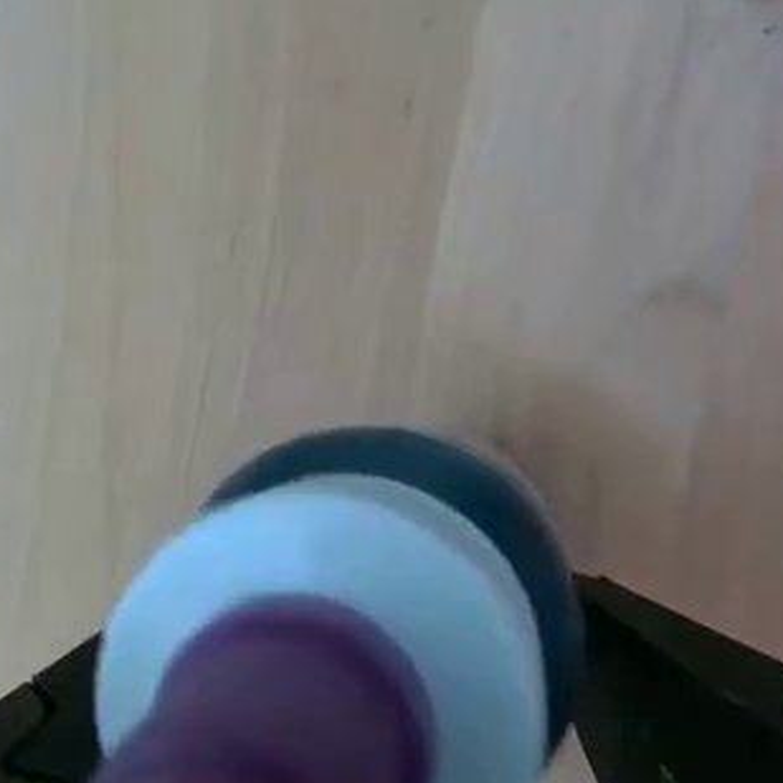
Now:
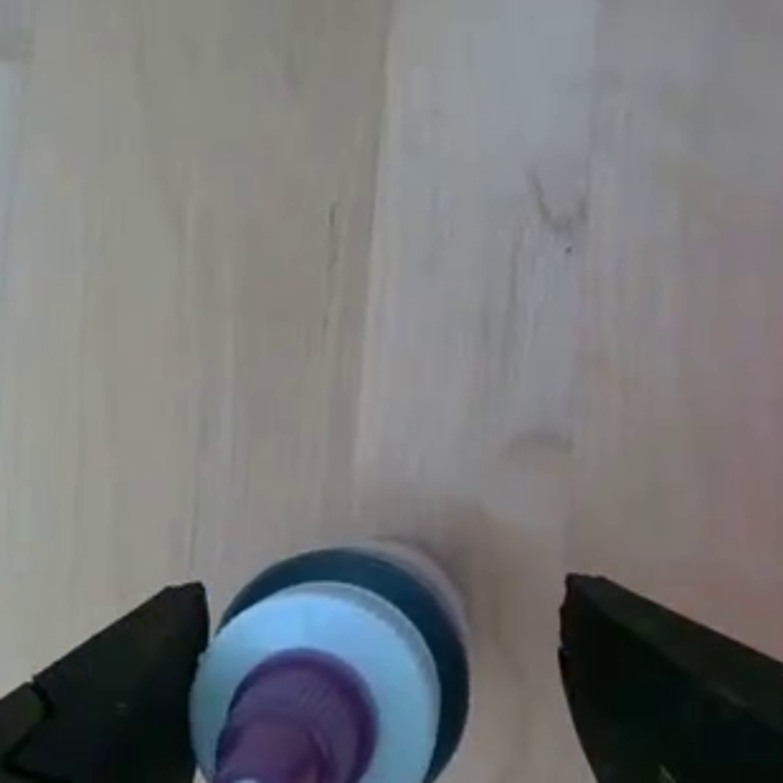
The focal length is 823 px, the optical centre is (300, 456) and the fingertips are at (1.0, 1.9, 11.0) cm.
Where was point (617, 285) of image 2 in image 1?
out of view
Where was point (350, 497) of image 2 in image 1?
[416, 350]
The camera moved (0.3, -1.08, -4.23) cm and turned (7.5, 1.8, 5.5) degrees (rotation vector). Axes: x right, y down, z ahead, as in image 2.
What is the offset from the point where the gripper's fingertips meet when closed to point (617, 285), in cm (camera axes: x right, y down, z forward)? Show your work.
Same point in image 1: out of view, so can't triangulate
Depth ≈ 17.0 cm
Right of the camera = (x − centre x) × depth / focal length = (617 − 300) × 17.0 / 823 = 6.5 cm
Down from the camera = (y − centre y) × depth / focal length = (285 − 456) × 17.0 / 823 = -3.5 cm
From the fingertips = (right, down, depth) − fingertips = (6.5, -3.5, 17.0) − (1.0, 1.9, 11.0) = (5.5, -5.4, 6.0) cm
Between the fingers? no
